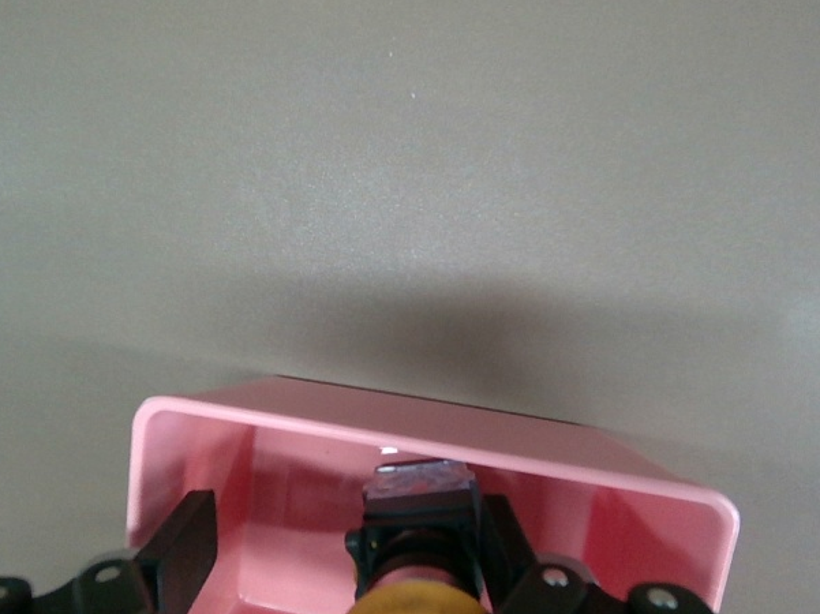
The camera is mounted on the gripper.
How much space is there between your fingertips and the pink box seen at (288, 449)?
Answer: roughly 4.6cm
